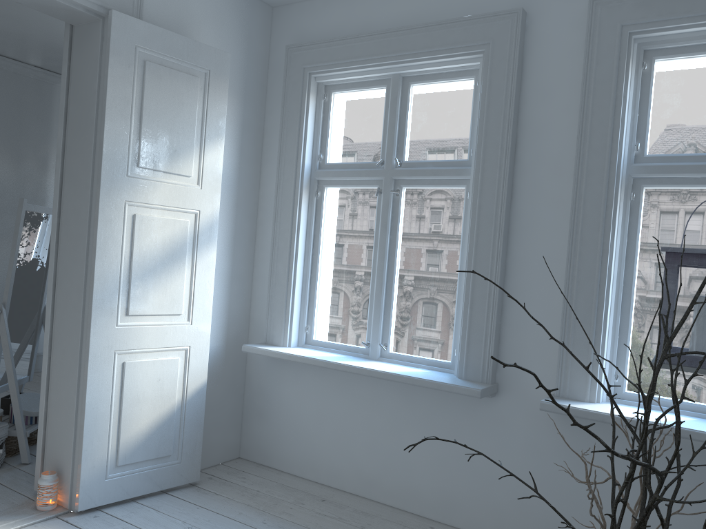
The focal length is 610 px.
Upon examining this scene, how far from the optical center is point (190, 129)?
10.3ft

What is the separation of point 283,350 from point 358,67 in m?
1.63

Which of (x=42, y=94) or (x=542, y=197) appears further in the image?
(x=42, y=94)

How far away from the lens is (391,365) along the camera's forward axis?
3232mm

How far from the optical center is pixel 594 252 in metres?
2.67

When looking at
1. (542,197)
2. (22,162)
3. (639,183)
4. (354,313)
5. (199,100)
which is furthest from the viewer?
(22,162)

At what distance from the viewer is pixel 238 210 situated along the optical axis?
3663 millimetres

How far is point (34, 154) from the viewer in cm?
565

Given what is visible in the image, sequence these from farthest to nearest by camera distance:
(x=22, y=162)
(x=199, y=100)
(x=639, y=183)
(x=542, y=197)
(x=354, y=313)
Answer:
(x=22, y=162) → (x=354, y=313) → (x=199, y=100) → (x=542, y=197) → (x=639, y=183)

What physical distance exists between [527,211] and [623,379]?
34.2 inches

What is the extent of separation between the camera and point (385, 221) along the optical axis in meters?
3.35

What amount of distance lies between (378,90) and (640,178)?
1492 millimetres

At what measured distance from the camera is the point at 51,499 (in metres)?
2.85

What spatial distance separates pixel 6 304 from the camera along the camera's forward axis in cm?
344

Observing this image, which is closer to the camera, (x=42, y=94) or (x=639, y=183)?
(x=639, y=183)

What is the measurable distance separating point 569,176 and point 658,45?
0.65 metres

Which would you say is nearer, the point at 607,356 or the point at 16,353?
the point at 607,356

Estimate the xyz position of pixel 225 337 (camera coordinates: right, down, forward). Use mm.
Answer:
(-765, 372, 3656)

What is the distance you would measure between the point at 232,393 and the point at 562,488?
6.44ft

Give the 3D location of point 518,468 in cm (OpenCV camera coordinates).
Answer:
(78, 91, 289)

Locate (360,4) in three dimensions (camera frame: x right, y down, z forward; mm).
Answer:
(44, -1524, 3431)

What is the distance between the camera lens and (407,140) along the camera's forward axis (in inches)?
131

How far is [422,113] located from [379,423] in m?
1.69
